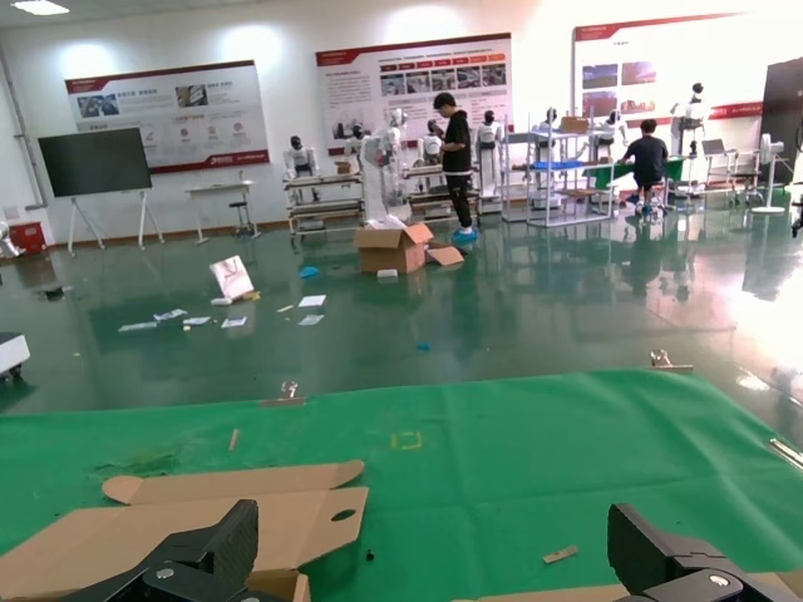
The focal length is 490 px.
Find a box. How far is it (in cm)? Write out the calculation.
Position in the image: (385, 250)
Edge pixels: (359, 253), (425, 247)
Span in pixels = sqrt((425 - 359)^2 + (253 - 247)^2) = 66 px
Physical span ≈ 57.6 cm
Distance from the camera = focal length * physical span / span in pixels = 490 * 57.6 / 66 = 427.6 cm
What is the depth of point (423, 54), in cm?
561.3
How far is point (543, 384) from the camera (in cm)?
73.8
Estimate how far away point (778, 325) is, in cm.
281.2
